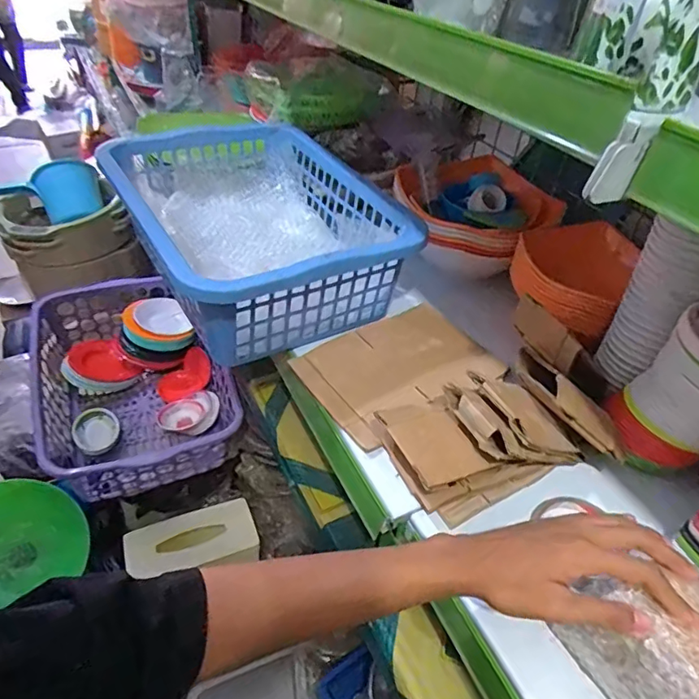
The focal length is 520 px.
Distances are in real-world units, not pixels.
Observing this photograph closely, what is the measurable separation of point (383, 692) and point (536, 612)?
0.53 m

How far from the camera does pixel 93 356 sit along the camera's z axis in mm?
1049

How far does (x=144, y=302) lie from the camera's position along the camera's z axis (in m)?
1.09

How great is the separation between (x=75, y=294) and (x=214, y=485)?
47.3 centimetres

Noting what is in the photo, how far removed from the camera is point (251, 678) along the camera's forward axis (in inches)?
38.07

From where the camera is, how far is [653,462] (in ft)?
1.74

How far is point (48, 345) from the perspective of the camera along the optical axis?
3.365 ft

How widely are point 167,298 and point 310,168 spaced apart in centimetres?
45.2

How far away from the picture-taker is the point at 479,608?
43.9cm

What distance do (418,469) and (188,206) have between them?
510 mm

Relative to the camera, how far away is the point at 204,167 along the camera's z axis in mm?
815

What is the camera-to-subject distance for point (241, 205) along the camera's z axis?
0.82 m

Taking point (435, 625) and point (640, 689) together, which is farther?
point (435, 625)

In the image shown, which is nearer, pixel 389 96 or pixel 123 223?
pixel 389 96

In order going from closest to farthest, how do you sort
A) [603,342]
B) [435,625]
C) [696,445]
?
[696,445] < [435,625] < [603,342]

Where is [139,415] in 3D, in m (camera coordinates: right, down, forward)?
(-0.411, 0.130, 1.012)

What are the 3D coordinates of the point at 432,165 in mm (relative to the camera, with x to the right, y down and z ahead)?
(130, -287, 807)

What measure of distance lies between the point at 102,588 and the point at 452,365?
1.460 feet

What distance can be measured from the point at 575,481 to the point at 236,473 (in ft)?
2.21

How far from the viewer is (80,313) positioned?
1.09 m

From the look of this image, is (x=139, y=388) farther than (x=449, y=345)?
Yes

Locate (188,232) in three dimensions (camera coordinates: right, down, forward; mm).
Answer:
(-214, -155, 687)

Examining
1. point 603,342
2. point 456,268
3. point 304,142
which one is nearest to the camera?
point 603,342
